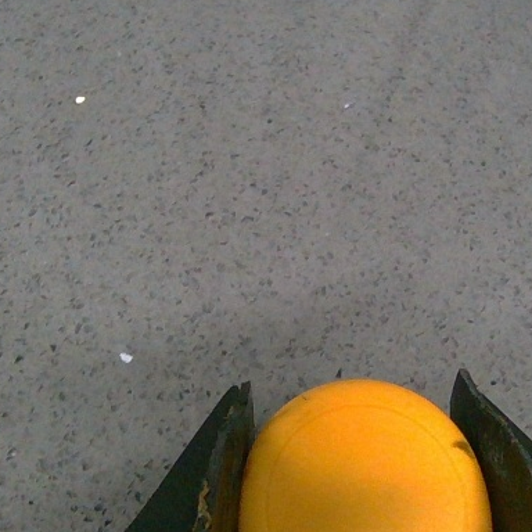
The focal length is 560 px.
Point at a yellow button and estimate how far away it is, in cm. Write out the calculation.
Location: (365, 502)
Edge pixels: (243, 492), (485, 492)
Span in the image = 485 - 243 = 242 px
Actual span ~ 3.4 cm
Distance = focal length * actual span / span in the image = 560 * 3.4 / 242 = 7.9 cm
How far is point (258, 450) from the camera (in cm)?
8.2
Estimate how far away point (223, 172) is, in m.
0.22
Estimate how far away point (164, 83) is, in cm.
24.1
